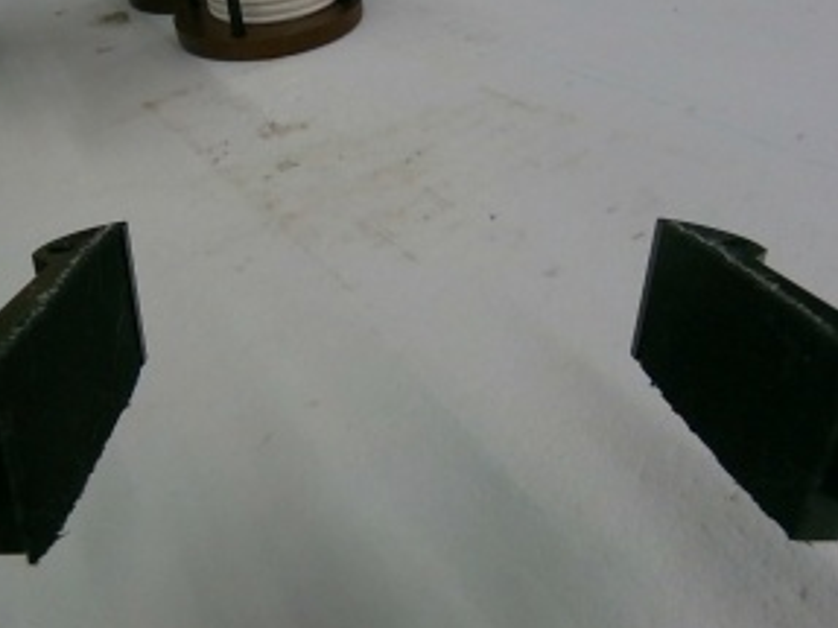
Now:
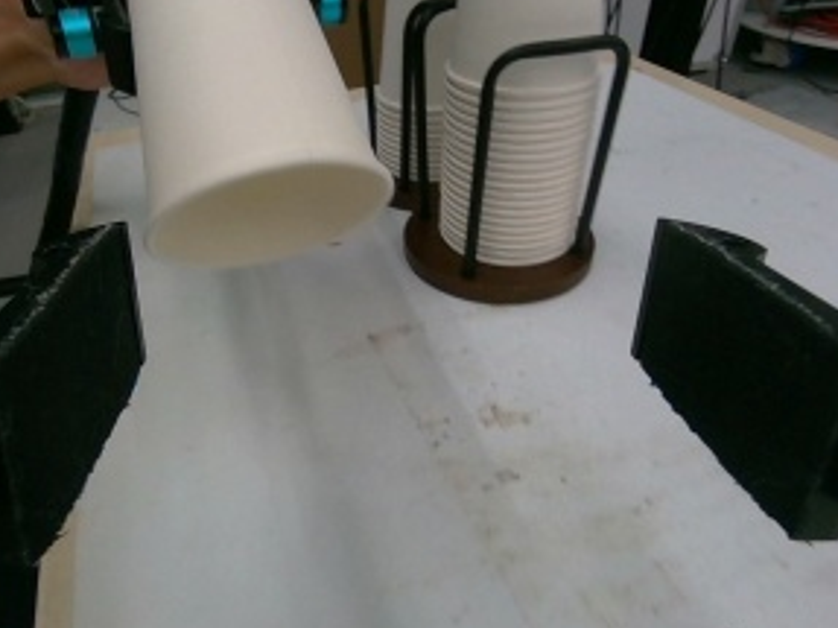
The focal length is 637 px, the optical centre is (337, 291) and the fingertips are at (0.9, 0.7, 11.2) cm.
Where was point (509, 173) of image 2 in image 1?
out of view
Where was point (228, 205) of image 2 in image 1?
out of view
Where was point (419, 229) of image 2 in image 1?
[191, 15]
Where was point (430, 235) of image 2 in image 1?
[202, 16]
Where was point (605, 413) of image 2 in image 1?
[378, 106]
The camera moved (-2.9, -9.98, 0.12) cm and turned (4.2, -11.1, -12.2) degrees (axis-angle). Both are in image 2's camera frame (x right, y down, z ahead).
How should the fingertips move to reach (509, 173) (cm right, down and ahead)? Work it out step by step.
Same point in image 1: out of view, so can't triangulate
Depth ≈ 30.6 cm
Right of the camera = (x - centre x) × depth / focal length = (509 - 337) × 30.6 / 637 = 8.3 cm
Down from the camera = (y - centre y) × depth / focal length = (173 - 291) × 30.6 / 637 = -5.7 cm
From the fingertips = (right, down, depth) - fingertips = (8.3, -5.7, 30.6) - (0.9, 0.7, 11.2) = (7.4, -6.4, 19.4) cm
Between the fingers? no
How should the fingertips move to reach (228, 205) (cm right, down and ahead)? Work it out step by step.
Same point in image 1: out of view, so can't triangulate
Depth ≈ 16.0 cm
Right of the camera = (x - centre x) × depth / focal length = (228 - 337) × 16.0 / 637 = -2.7 cm
Down from the camera = (y - centre y) × depth / focal length = (205 - 291) × 16.0 / 637 = -2.2 cm
From the fingertips = (right, down, depth) - fingertips = (-2.7, -2.2, 16.0) - (0.9, 0.7, 11.2) = (-3.6, -2.9, 4.8) cm
Between the fingers? no
